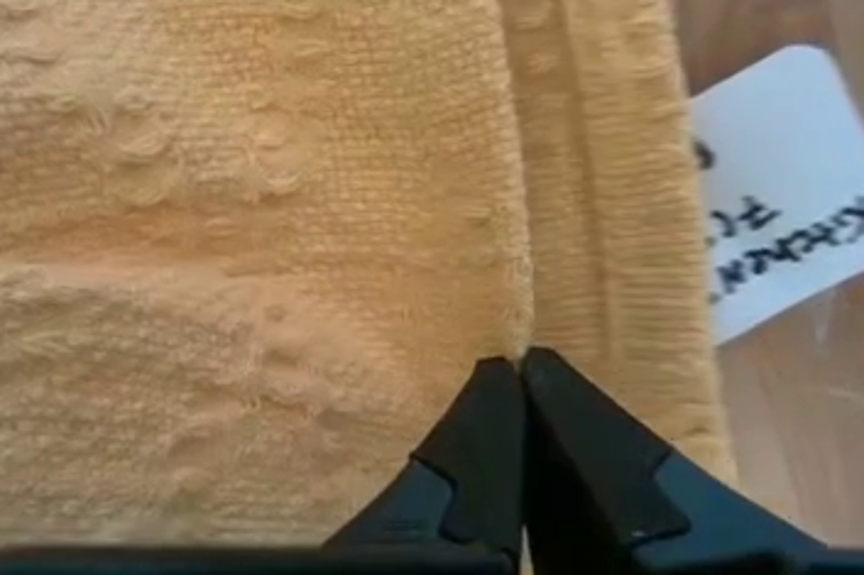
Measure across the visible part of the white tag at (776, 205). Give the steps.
True size ≈ 3.5 cm
Edge pixels: (718, 85), (819, 292)
Size in the image = √((819 - 718)² + (292 - 85)²) = 230 px
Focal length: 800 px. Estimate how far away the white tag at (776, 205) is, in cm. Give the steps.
Depth = focal length × true size / size in the image = 800 × 3.5 / 230 = 12.2 cm
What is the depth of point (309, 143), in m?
0.104
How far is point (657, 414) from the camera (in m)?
0.108
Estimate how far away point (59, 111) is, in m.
0.101
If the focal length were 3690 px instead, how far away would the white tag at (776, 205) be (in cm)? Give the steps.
Depth = focal length × true size / size in the image = 3690 × 3.5 / 230 = 56.2 cm
